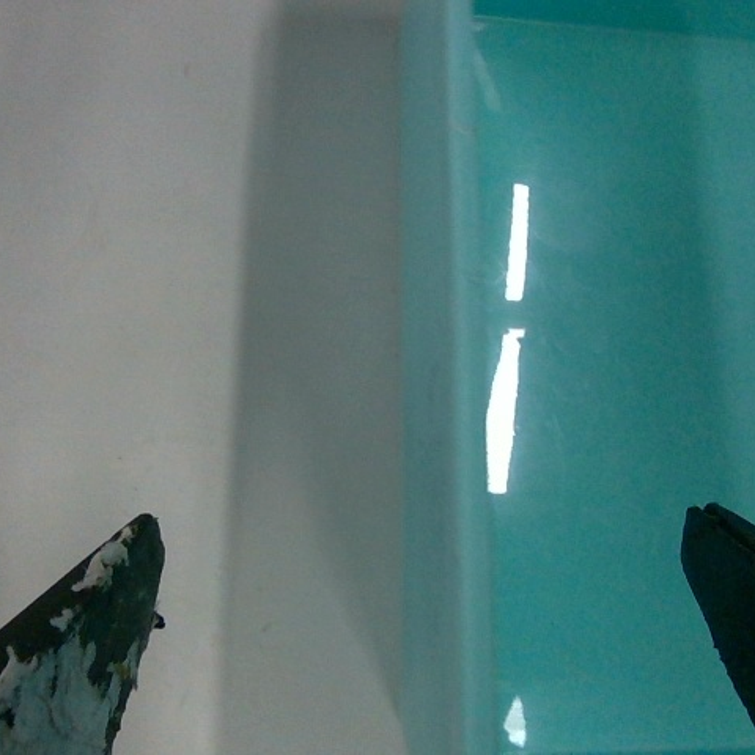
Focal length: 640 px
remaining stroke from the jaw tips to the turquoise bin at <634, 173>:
134 millimeters
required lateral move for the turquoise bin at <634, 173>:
Right
